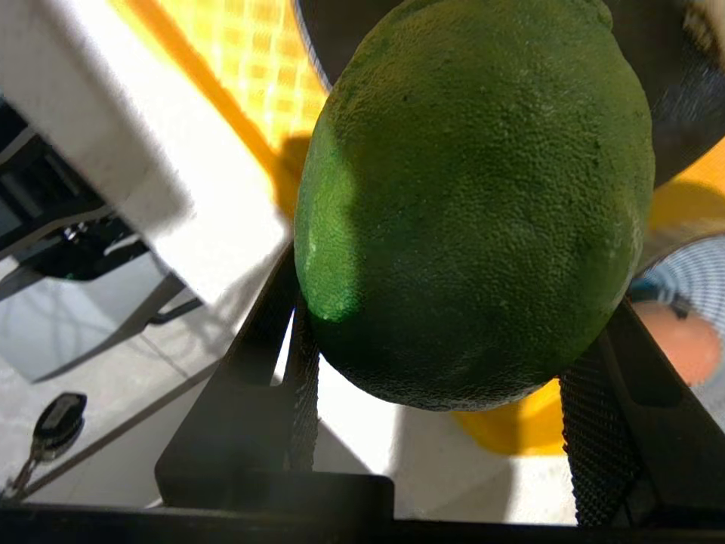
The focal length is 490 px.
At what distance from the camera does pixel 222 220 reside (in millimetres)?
206

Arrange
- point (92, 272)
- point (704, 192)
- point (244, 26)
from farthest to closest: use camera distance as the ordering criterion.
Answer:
point (92, 272) → point (704, 192) → point (244, 26)

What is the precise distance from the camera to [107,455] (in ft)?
3.73

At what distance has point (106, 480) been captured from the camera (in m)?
1.09

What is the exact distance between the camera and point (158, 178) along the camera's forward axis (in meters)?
0.19

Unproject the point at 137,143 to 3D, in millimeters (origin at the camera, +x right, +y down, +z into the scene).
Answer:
(-83, -47, 183)

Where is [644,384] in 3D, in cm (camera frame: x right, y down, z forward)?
(4.9, 2.0, 8.1)

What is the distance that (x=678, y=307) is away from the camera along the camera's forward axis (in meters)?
0.20

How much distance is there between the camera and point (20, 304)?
807mm

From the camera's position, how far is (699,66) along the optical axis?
170mm

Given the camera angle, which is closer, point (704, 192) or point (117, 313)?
point (704, 192)

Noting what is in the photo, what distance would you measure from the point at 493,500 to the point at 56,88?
0.31 meters

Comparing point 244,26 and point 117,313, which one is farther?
point 117,313

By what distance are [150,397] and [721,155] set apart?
124.4cm

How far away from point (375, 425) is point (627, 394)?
20.4cm

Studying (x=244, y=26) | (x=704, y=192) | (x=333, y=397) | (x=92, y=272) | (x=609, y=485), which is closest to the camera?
(x=609, y=485)

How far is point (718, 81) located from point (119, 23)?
0.704 ft

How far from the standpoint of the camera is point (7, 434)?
1.22 m

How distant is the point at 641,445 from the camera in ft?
0.23

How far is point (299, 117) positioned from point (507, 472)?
0.781ft

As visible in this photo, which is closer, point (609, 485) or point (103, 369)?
point (609, 485)

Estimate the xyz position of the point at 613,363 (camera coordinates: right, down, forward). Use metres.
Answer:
(0.044, 0.016, 0.082)

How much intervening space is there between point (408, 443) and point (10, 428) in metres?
1.31
